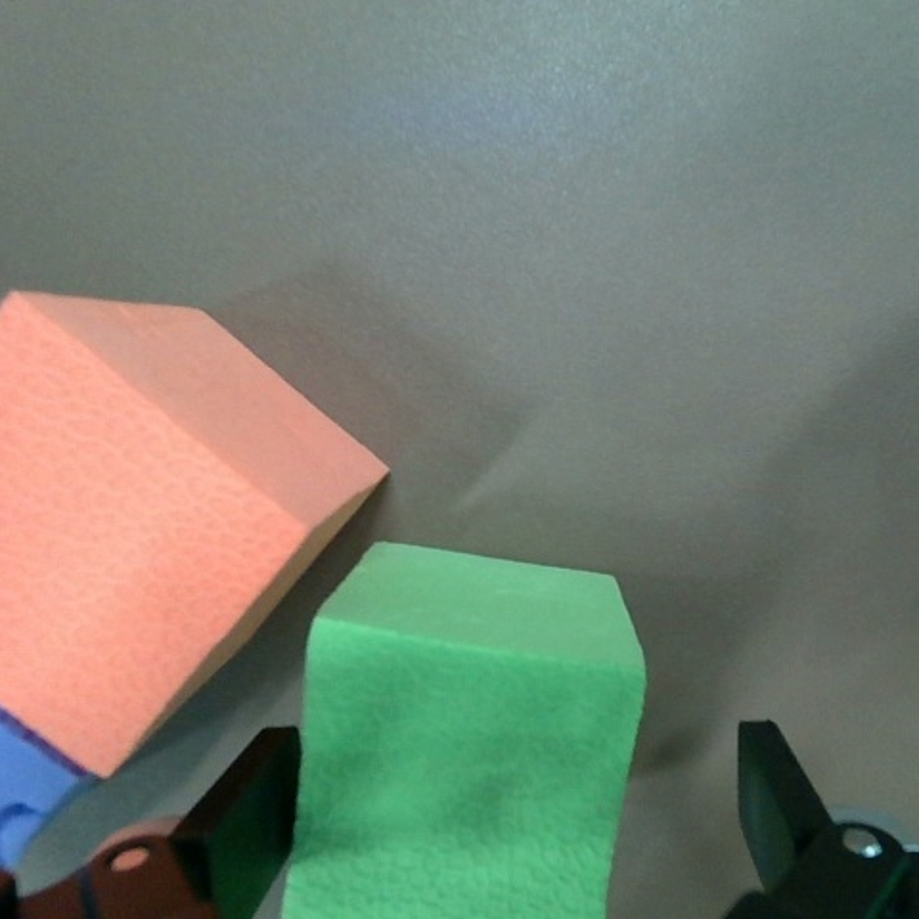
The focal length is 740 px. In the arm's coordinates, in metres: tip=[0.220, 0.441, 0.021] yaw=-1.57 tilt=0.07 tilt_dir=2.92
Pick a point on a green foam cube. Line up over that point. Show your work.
Green foam cube: at (468, 747)
Spot straight below the gripper: (522, 732)
Offset right in the picture ≈ -0.007 m
Offset up in the picture ≈ 0.017 m, after correcting for the viewing angle (in raw pixels, the point is below the landing spot)
Picture right, in the arm's axes = (cos(yaw), sin(yaw)) = (cos(-1.57), sin(-1.57)) = (0.001, -1.000)
Picture up, in the arm's axes = (-sin(yaw), cos(yaw)) = (1.000, 0.001)
Move = offset right × picture right + offset up × picture up = -0.007 × (0.001, -1.000) + 0.017 × (1.000, 0.001) = (0.017, 0.007) m
Target = tip + move = (0.220, 0.441) + (0.017, 0.007) = (0.237, 0.448) m
Length of the move = √(0.017² + 0.007²) = 0.018 m
Already lined up (within 0.02 m)? 0.018 < 0.02, so yes
